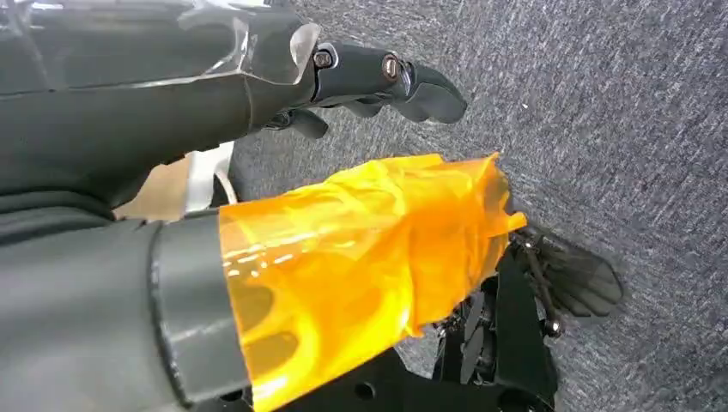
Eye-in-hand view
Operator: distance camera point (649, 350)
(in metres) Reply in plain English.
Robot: The z-distance from the camera to point (649, 350) is 0.336 m.
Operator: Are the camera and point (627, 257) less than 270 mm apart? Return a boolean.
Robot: False
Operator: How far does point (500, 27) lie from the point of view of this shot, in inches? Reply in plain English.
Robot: From the lens, point (500, 27) is about 15.1 in away.
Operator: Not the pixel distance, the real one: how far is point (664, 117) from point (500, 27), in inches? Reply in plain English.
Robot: The Euclidean distance from point (664, 117) to point (500, 27) measures 7.0 in.
